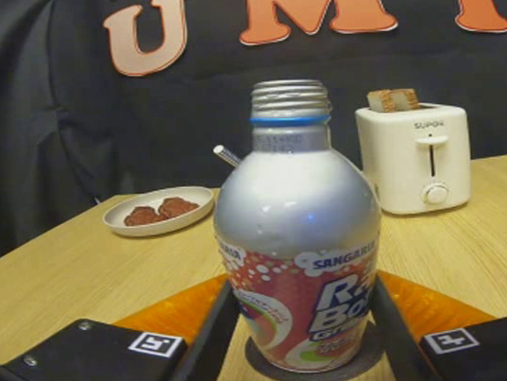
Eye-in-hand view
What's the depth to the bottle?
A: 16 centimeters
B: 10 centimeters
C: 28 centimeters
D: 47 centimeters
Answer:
B
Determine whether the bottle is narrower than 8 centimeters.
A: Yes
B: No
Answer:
A
